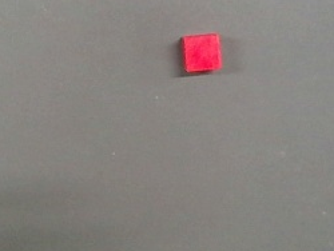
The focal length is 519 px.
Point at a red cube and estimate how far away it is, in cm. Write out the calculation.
Pixel: (200, 53)
Edge pixels: (182, 55), (222, 52)
Apparent size = sqrt((222 - 182)^2 + (55 - 52)^2) = 40 px
Actual size: about 4.2 cm
Distance = focal length * actual size / apparent size = 519 * 4.2 / 40 = 54.5 cm
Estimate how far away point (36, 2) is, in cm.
56.4
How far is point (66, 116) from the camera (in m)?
0.58
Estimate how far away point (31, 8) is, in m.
0.56
